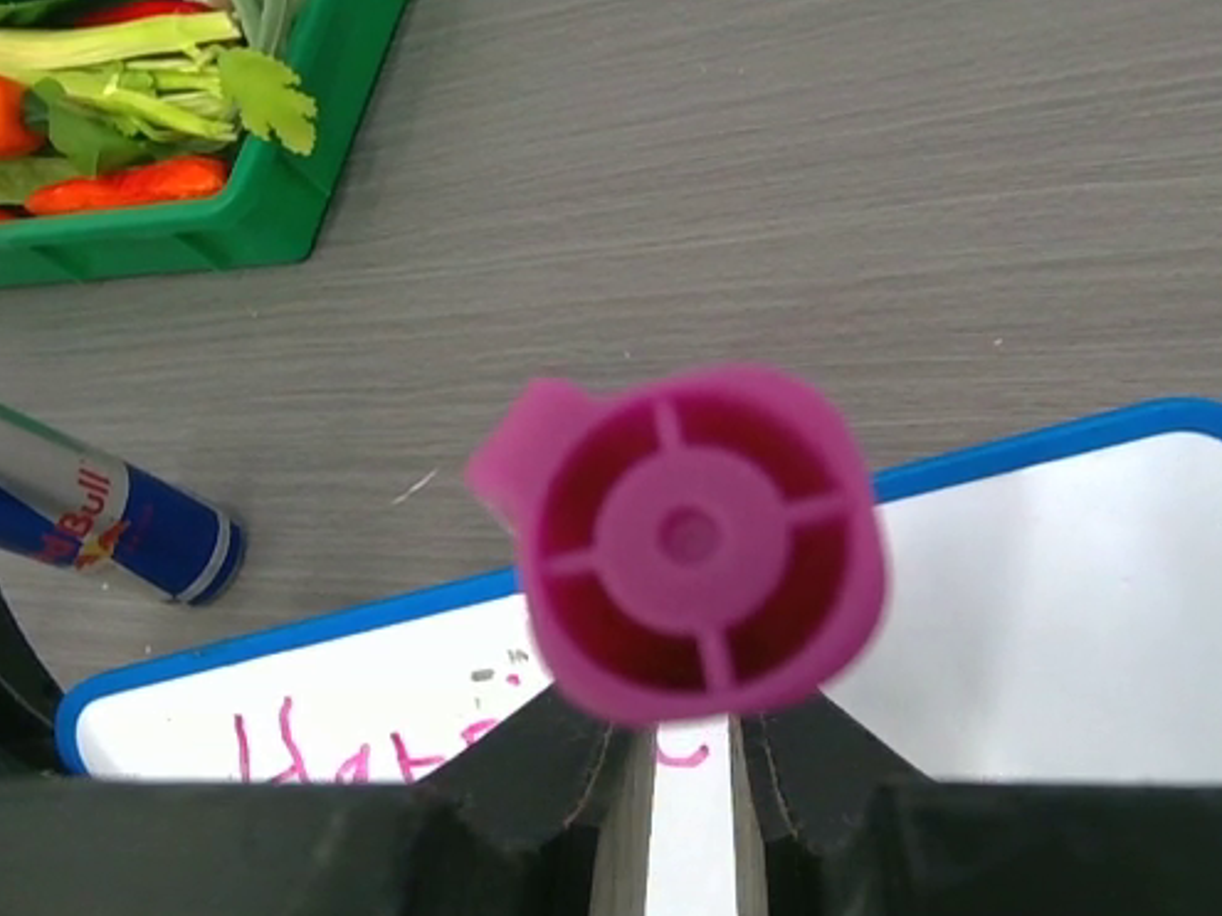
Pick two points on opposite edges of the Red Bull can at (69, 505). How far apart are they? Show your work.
Actual size ≈ 4.9 cm
Opposite edges: (49, 563), (90, 447)
Size in pixels = sqrt((90 - 49)^2 + (563 - 447)^2) = 123 px
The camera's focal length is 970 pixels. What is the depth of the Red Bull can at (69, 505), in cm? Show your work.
Depth = focal length * actual size / size in pixels = 970 * 4.9 / 123 = 38.6 cm
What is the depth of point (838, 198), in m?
0.399
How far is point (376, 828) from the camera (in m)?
0.034
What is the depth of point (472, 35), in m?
0.532
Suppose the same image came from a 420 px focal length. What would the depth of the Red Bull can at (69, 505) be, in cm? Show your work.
Depth = focal length * actual size / size in pixels = 420 * 4.9 / 123 = 16.7 cm
